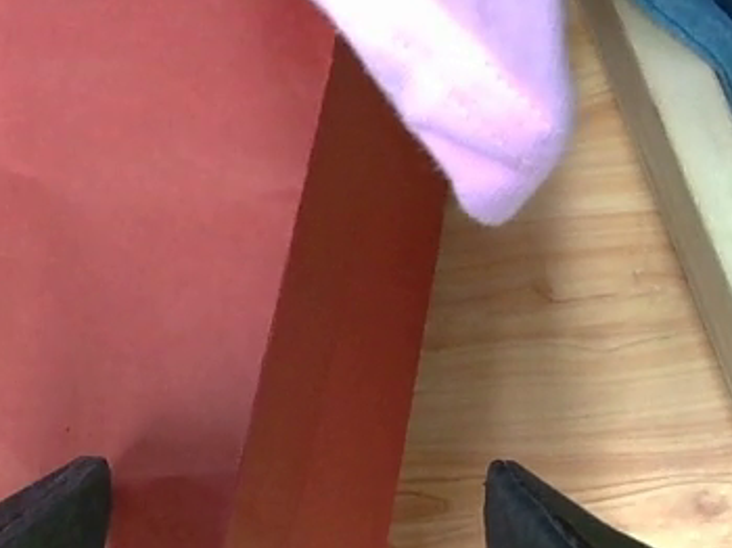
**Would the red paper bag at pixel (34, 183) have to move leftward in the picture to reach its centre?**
No.

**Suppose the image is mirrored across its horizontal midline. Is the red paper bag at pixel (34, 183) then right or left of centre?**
Left.

